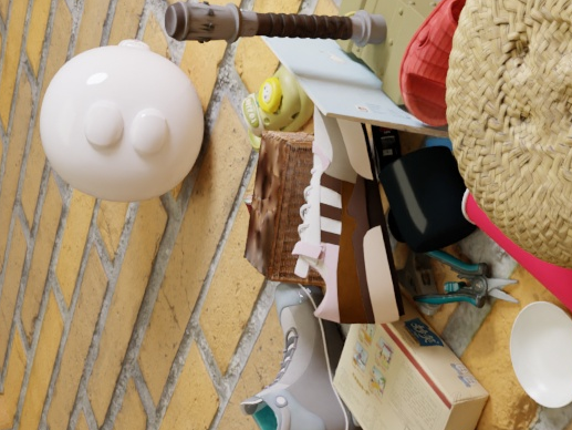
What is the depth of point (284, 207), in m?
1.239
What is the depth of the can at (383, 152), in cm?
122.6
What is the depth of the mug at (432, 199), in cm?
112.6
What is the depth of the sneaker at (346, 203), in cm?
118.1
